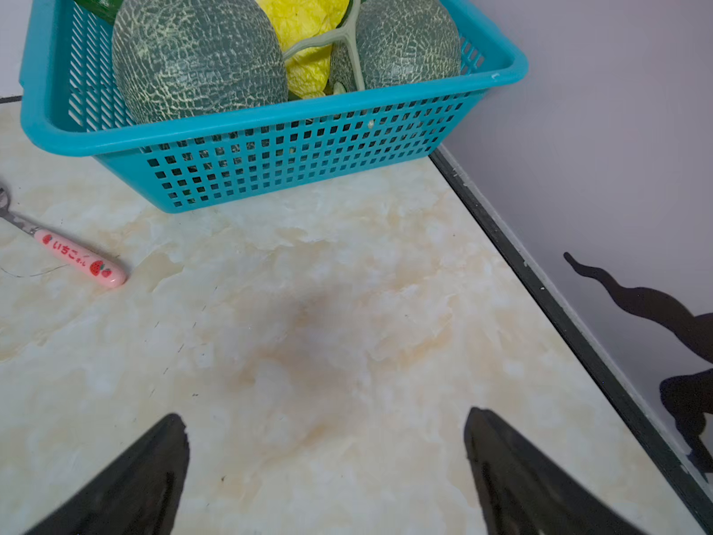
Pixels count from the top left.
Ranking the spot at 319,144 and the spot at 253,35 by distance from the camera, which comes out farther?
The spot at 319,144
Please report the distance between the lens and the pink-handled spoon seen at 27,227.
22.0 centimeters
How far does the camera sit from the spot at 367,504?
18.6 centimeters
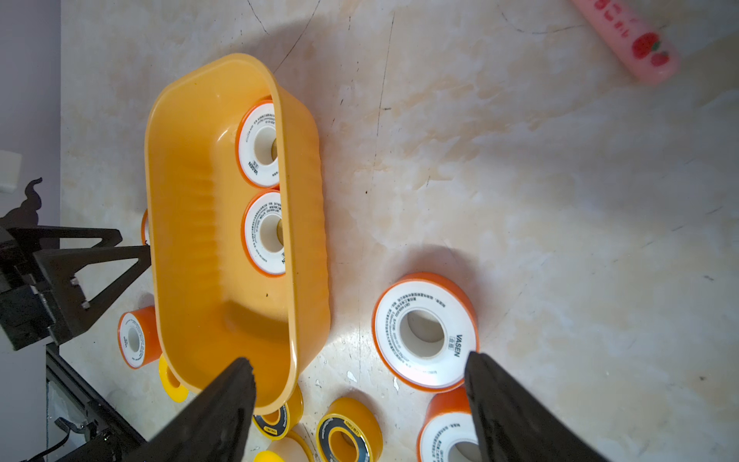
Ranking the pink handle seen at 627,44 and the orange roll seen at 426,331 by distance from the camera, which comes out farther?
The orange roll
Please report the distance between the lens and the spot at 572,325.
16.0 centimeters
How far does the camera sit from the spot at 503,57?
17.1 centimeters
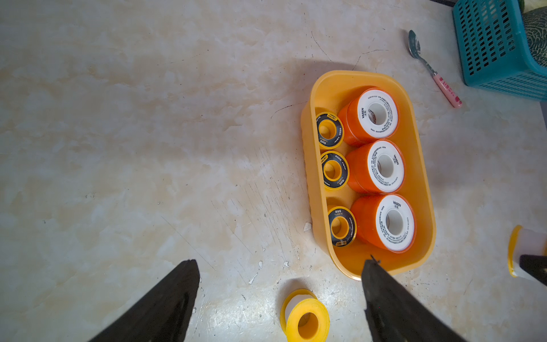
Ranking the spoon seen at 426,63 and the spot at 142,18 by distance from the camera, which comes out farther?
The spoon seen at 426,63
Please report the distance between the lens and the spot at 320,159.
22.1 centimeters
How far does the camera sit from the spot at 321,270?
26.9 centimeters
